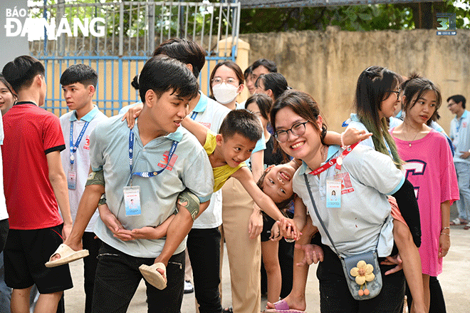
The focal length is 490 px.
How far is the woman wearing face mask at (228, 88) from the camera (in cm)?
365.4
